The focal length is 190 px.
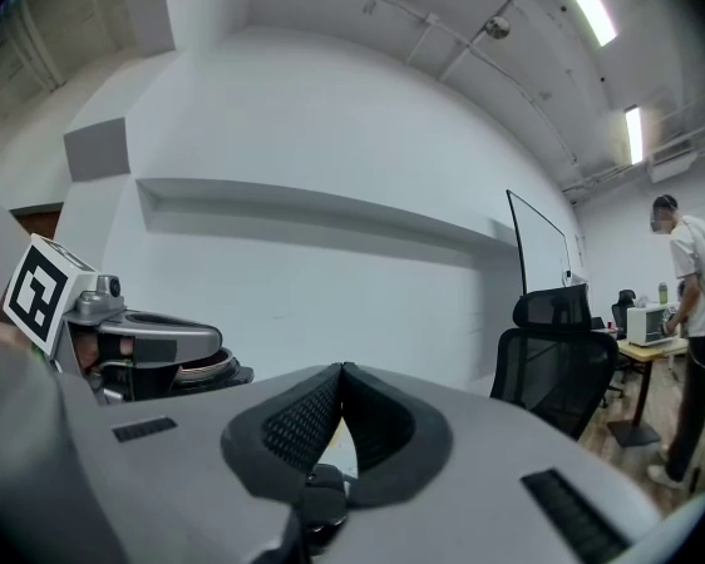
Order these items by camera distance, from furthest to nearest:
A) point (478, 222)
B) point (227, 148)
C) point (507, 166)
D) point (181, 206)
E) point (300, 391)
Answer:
point (507, 166), point (478, 222), point (181, 206), point (227, 148), point (300, 391)

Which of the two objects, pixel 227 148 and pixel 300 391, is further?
pixel 227 148

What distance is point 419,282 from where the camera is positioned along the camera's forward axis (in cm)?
88.8

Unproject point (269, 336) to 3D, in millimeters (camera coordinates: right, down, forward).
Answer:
(-302, 202, 646)

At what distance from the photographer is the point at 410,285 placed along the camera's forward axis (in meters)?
0.869

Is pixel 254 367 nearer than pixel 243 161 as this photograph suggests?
No

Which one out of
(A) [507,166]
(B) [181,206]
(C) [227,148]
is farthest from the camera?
(A) [507,166]

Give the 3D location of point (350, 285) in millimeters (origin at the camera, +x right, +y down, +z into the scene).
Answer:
(-8, 13, 769)

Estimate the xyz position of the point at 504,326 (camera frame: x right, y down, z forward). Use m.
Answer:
(1.064, 0.322, 1.118)

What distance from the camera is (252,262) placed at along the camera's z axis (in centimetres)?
64.8

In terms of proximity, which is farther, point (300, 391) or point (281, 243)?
point (281, 243)

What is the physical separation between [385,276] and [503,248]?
2.992 ft

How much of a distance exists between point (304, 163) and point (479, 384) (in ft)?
4.886

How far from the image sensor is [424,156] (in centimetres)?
80.9

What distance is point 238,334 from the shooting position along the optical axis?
61.0 cm

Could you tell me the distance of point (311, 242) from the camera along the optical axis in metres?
0.731

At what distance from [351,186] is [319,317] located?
0.510 m

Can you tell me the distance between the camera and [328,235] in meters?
0.756

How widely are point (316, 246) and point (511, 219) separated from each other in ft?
4.276

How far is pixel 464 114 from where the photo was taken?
43.18 inches

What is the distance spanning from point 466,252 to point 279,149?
1.096 m

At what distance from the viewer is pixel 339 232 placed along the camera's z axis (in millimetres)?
774

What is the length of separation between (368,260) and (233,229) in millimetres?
557
